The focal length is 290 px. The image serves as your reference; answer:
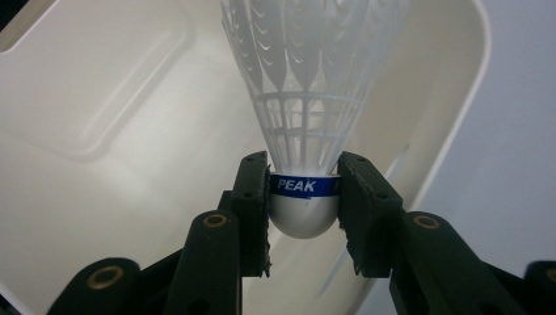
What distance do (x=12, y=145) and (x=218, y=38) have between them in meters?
0.18

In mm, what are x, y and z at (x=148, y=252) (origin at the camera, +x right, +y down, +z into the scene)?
(-110, 81, 242)

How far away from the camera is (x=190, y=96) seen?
0.888ft

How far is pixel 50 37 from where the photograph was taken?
0.689 feet

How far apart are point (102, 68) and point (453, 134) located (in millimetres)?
310

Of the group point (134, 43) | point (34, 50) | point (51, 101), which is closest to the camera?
point (34, 50)

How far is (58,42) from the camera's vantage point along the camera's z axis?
215 millimetres

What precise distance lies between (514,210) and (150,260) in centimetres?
29.7

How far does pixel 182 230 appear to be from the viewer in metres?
0.24

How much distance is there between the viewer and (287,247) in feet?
0.77

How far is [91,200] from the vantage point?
0.25 meters

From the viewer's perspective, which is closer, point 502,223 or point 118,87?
point 502,223

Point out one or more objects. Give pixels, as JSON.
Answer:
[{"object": "shuttlecock", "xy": [304, 118]}]

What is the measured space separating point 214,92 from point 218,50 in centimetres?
4.3

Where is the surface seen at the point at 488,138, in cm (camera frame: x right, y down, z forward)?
(17.5, -1.6, 23.5)

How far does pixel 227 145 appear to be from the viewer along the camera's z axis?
0.842 ft

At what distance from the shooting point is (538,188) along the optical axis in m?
0.22

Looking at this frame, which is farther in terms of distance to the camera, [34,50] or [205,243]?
[34,50]
